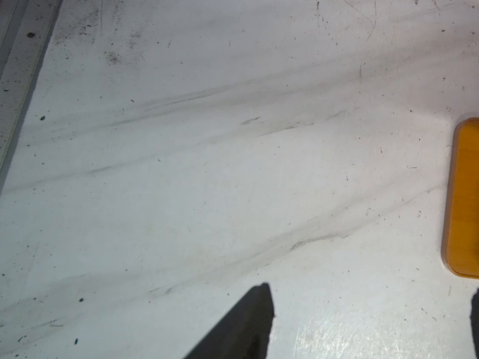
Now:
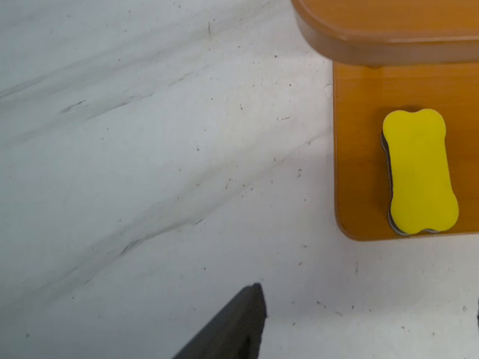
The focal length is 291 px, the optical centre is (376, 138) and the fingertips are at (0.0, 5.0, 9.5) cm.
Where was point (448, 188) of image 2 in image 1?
out of view
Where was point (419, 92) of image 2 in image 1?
out of view
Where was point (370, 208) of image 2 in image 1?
[469, 255]
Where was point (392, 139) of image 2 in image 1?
out of view
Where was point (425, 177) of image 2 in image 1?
out of view
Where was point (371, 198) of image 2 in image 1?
[471, 248]
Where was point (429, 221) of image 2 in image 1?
out of view
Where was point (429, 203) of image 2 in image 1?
out of view
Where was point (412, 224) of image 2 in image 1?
out of view
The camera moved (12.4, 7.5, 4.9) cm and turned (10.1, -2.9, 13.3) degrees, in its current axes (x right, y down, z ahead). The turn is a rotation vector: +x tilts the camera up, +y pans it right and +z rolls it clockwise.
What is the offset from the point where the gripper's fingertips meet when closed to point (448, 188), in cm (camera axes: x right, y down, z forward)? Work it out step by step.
Match in image 1: out of view, so can't triangulate
Depth by eye ~ 17.3 cm
Right of the camera ~ 4.3 cm
Down from the camera ~ 2.8 cm
Offset = (right, down, depth) - fingertips = (4.3, 2.8, 17.3) - (0.0, 5.0, 9.5) = (4.3, -2.2, 7.8) cm
Between the fingers? no
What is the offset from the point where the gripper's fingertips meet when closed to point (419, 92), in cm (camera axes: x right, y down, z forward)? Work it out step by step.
Match in image 1: out of view, so can't triangulate
Depth by eye ~ 21.4 cm
Right of the camera ~ 3.1 cm
Down from the camera ~ -3.2 cm
Offset = (right, down, depth) - fingertips = (3.1, -3.2, 21.4) - (0.0, 5.0, 9.5) = (3.1, -8.2, 11.9) cm
Between the fingers? no
